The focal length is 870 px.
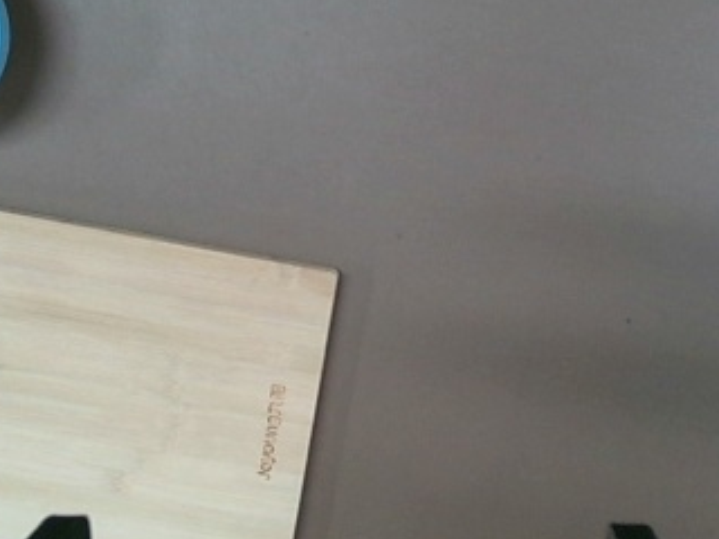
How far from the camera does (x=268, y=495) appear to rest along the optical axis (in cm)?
61.6

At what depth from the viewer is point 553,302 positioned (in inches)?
23.20

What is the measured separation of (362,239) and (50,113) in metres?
0.223

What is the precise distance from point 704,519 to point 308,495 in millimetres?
283

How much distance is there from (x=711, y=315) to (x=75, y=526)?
523mm

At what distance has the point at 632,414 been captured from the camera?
60.1cm

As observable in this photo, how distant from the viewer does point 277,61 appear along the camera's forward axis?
0.568m

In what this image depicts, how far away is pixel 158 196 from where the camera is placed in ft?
1.936

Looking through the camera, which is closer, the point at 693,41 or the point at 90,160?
the point at 693,41

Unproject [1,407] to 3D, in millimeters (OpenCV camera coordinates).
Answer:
(-246, 95, 614)

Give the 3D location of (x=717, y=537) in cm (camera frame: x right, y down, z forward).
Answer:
(25.7, 19.3, 61.5)

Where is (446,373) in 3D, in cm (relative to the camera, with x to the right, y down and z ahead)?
(6.0, 7.2, 60.3)

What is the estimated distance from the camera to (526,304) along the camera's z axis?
1.938ft

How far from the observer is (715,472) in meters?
0.606

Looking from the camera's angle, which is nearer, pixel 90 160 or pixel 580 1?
pixel 580 1

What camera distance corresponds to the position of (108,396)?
0.607m

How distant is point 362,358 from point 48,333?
213mm

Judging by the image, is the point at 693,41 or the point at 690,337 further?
the point at 690,337

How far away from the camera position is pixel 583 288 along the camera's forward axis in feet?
1.923

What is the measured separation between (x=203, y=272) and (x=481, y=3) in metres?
0.254

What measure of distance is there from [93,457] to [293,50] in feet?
1.022
